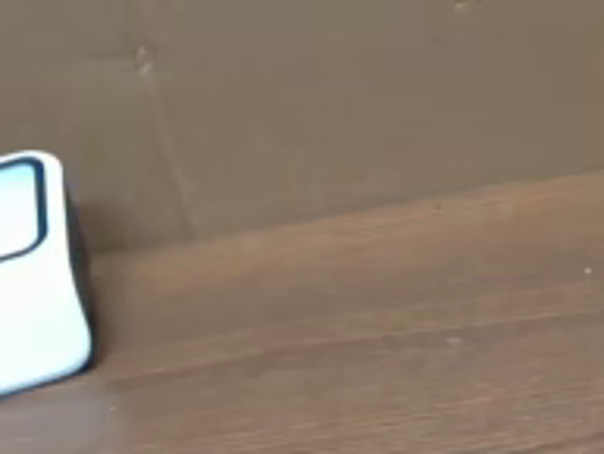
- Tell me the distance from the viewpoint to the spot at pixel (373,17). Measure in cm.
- about 60.6 centimeters
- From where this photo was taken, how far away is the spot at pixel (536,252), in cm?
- about 54.6 centimeters
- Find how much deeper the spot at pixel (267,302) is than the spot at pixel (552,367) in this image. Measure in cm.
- about 12.2 centimeters
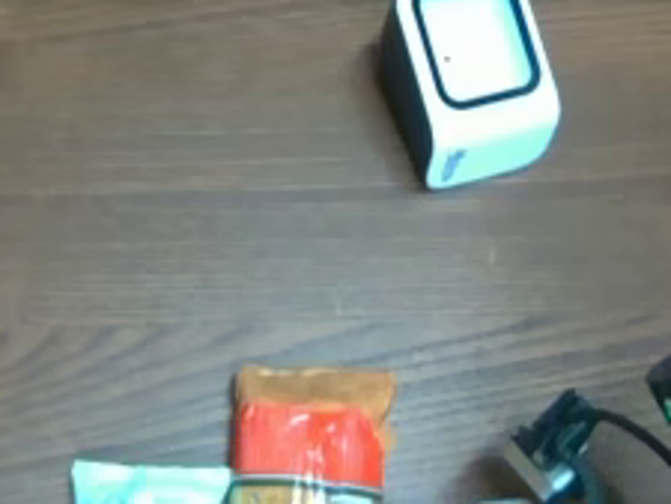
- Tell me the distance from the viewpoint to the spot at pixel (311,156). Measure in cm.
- about 64.7 centimeters
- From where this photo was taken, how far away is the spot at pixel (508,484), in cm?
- about 58.2 centimeters
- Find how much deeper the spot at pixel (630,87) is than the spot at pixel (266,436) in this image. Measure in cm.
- about 17.3 centimeters
